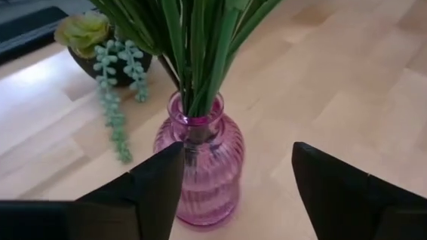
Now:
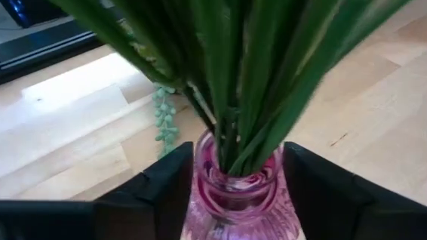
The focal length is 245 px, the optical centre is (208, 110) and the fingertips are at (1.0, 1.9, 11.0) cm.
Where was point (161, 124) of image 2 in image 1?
[108, 113]
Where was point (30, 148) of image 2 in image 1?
out of view
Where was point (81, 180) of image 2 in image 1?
[37, 173]
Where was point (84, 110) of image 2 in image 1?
[28, 113]
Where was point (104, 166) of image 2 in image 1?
[58, 157]
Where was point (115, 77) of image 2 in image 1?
[54, 79]
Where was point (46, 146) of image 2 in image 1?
out of view
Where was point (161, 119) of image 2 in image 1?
[108, 108]
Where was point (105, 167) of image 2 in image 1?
[60, 158]
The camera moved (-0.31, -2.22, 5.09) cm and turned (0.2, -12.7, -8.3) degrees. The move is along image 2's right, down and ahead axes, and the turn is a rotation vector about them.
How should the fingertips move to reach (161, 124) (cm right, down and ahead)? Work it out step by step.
In image 1: (108, 113)
Lens distortion: small
Corrected for the turn = (108, 113) rotated by (-0.2, 12.7, 8.3) degrees = (167, 104)
Shift in y = 104 - 124 = -20 px
Pixels from centre = 104 - 110 = -6 px
Depth = (focal length × move down - pixels from centre × move ahead) / shift = (245 × (-2.22) - (-6) × 5.09) / (-20) = (-543.9 - (-30.54)) / (-20) = -513.36 / (-20) = 25.7 cm
Right of the camera = (x - centre x) × depth / focal length = (161 - 208) × 25.7 / 245 = -4.9 cm
Down from the camera = (y - centre y) × depth / focal length = (124 - 110) × 25.7 / 245 = 1.5 cm
From the fingertips = (right, down, depth) - fingertips = (-4.9, 1.5, 25.7) - (1.0, 1.9, 11.0) = (-5.9, -0.4, 14.7) cm
Between the fingers? no
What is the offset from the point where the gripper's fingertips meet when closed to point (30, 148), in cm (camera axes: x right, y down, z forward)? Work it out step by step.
In image 1: out of view, so can't triangulate
Estimated depth ≈ 25.4 cm
Right of the camera ≈ -18.7 cm
Down from the camera ≈ 4.0 cm
From the fingertips = (right, down, depth) - fingertips = (-18.7, 4.0, 25.4) - (1.0, 1.9, 11.0) = (-19.7, 2.1, 14.4) cm
Between the fingers? no
